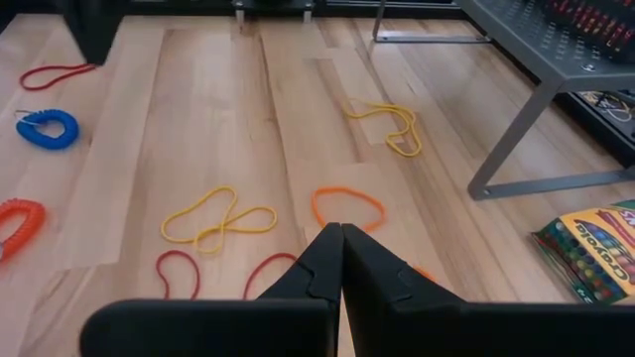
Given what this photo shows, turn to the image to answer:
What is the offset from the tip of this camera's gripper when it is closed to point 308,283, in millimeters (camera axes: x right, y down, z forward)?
(-12, 2, -44)

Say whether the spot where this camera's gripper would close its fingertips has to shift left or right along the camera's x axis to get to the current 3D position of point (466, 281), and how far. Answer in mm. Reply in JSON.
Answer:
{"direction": "right", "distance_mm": 112}

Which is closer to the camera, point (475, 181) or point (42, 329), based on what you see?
point (42, 329)

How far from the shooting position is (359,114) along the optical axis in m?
0.38

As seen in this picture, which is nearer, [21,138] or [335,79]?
[21,138]

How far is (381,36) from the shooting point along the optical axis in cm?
51.3

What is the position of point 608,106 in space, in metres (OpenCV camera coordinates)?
(0.384, -0.096, 0.414)

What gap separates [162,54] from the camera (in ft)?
1.38

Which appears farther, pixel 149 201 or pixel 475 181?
pixel 475 181

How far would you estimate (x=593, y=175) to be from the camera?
0.35 metres

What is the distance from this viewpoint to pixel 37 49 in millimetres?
402

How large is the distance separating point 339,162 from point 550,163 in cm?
24.3

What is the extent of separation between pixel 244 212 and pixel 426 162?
195 millimetres

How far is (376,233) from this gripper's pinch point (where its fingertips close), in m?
0.17

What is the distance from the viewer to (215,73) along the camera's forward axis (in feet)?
1.33

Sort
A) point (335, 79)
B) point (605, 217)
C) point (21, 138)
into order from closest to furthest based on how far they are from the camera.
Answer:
point (605, 217) → point (21, 138) → point (335, 79)

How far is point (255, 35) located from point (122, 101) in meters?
0.22

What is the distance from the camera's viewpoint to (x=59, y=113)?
31.7 centimetres

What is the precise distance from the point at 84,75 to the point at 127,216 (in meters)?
0.22

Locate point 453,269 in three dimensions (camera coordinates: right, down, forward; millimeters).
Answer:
(114, 73, 262)

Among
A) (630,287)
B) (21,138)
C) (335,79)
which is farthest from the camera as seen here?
(335,79)

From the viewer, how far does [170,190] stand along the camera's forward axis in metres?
0.28

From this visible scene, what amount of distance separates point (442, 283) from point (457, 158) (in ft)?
0.50

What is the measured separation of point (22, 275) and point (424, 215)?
12.48 inches

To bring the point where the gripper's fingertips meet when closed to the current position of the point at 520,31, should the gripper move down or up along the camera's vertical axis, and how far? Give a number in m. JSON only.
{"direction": "up", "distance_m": 0.135}

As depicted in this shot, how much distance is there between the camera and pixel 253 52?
0.45m

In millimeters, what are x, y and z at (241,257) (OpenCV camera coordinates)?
(-57, 60, 250)
